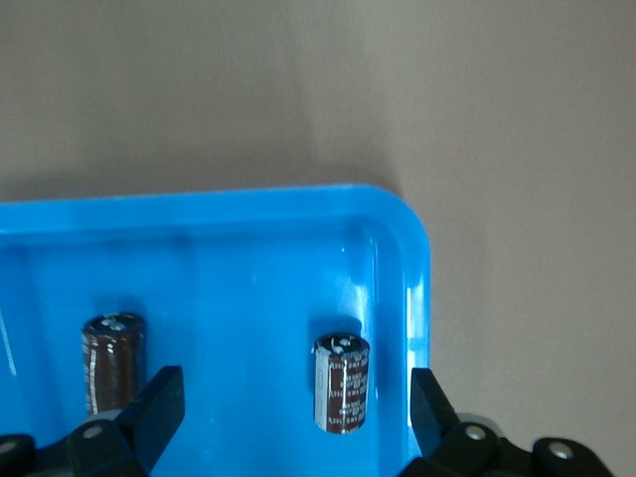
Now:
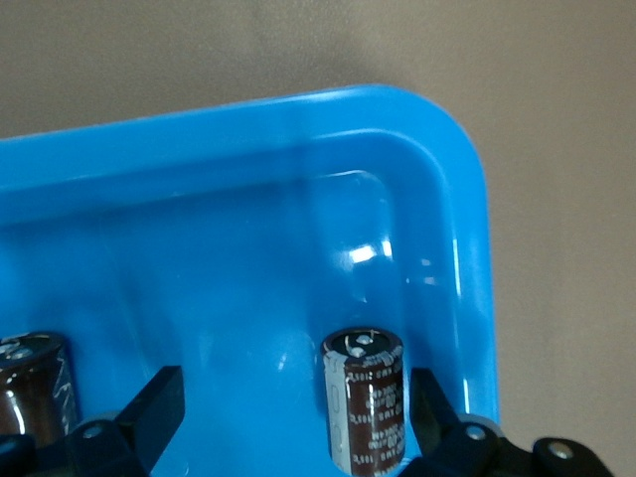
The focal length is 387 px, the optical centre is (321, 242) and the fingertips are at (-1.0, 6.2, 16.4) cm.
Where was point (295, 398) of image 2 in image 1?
[293, 377]
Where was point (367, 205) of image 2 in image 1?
[355, 254]
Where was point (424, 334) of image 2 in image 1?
[386, 342]
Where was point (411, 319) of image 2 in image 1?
[378, 332]
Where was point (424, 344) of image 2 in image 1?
[385, 349]
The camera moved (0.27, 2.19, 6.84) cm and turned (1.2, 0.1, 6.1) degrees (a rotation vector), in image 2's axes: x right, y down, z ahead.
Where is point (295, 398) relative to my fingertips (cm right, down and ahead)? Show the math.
Same point in image 1: (293, 377)
Lens distortion: small
Corrected for the turn = (293, 377) rotated by (-1.2, -0.1, -6.1) degrees = (307, 388)
Disparity in x = 307 - 295 = 12 px
Pixels from centre = 307 - 321 = -14 px
Depth = (focal length × move right - pixels from centre × move ahead) / disparity = (387 × 0.27 - (-14) × 6.84) / 12 = (104.49 - (-95.76)) / 12 = 200.25 / 12 = 16.7 cm
Right of the camera = (x - centre x) × depth / focal length = (295 - 321) × 16.7 / 387 = -1.1 cm
Down from the camera = (y - centre y) × depth / focal length = (398 - 242) × 16.7 / 387 = 6.7 cm
Offset = (right, down, depth) - fingertips = (-1.1, 6.7, 16.7) - (-1.0, 6.2, 16.4) = (-0.1, 0.5, 0.3) cm
Between the fingers? yes
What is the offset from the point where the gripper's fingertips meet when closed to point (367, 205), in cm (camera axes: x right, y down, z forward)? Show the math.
Same point in image 1: (355, 254)
Lens distortion: small
Corrected for the turn = (355, 254) rotated by (-1.2, -0.1, -6.1) degrees = (356, 258)
Disparity in y = 258 - 205 = 53 px
Pixels from centre = 258 - 242 = 16 px
Depth = (focal length × move down - pixels from centre × move ahead) / disparity = (387 × 2.19 - 16 × 6.84) / 53 = (847.53 - 109.44) / 53 = 738.09 / 53 = 13.9 cm
Right of the camera = (x - centre x) × depth / focal length = (367 - 321) × 13.9 / 387 = 1.7 cm
Down from the camera = (y - centre y) × depth / focal length = (205 - 242) × 13.9 / 387 = -1.3 cm
Offset = (right, down, depth) - fingertips = (1.7, -1.3, 13.9) - (-1.0, 6.2, 16.4) = (2.7, -7.5, -2.5) cm
Between the fingers? no
